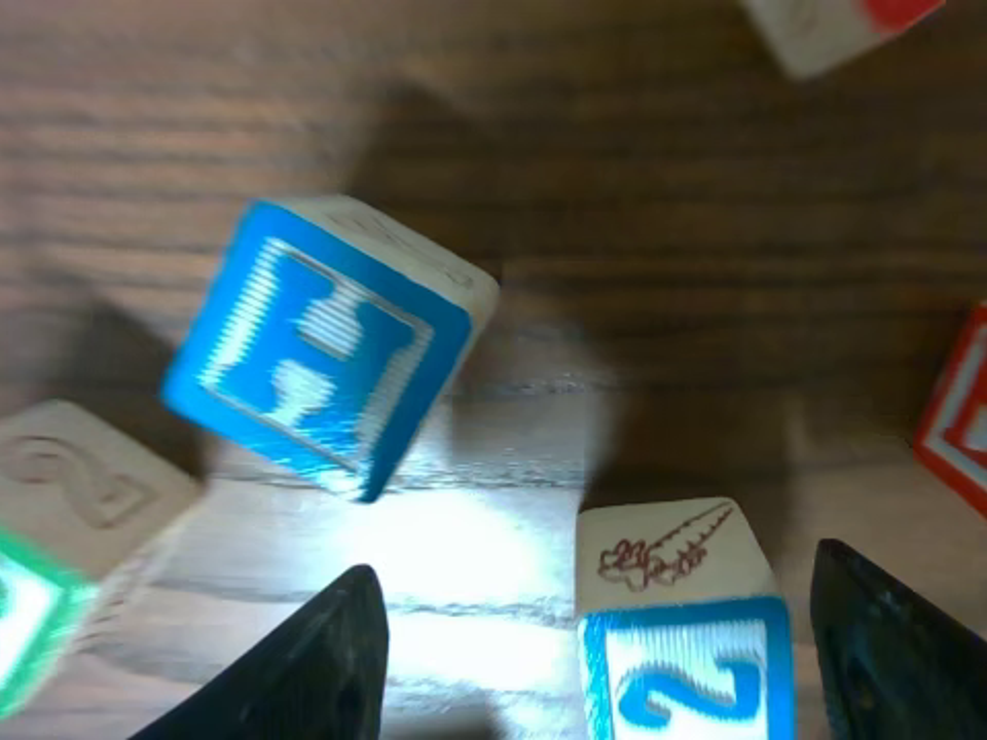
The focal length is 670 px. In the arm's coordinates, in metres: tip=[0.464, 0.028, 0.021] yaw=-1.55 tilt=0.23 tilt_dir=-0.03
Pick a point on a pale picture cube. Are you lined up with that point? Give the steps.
Pale picture cube: at (687, 656)
Where the gripper would land: (576, 610)
Gap right in the image ~ 0.015 m
Gap up in the image ~ -0.005 m
Image right, in the arm's axes = (cos(yaw), sin(yaw)) = (cos(-1.55), sin(-1.55)) = (0.021, -1.000)
Image up, in the arm's axes = (-sin(yaw), cos(yaw)) = (1.000, 0.021)
Move = gap right * image right + gap up * image up = 0.015 * (0.021, -1.000) + (-0.005) * (1.000, 0.021) = (-0.005, -0.015) m
Goal = tip + move = (0.464, 0.028) + (-0.005, -0.015) = (0.459, 0.013) m
Distance to move = sqrt((-0.005)**2 + (-0.015)**2) = 0.016 m
Lined up (within 0.02 m)? 0.016 < 0.02, so yes
